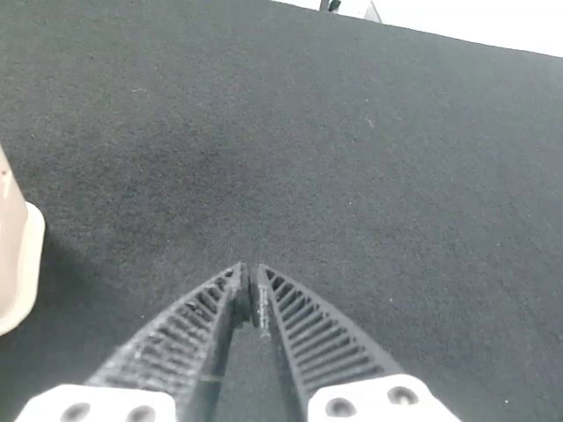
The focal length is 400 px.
Of the two, point <31, 40> and point <147, 256>, the farther is point <31, 40>.
Ranking point <432, 365> and point <120, 160> by depth, the farther comes out as point <120, 160>.
The camera sees point <238, 241> at a depth of 240 millimetres.
From point <147, 256> to point <238, 241> it is 53 millimetres.
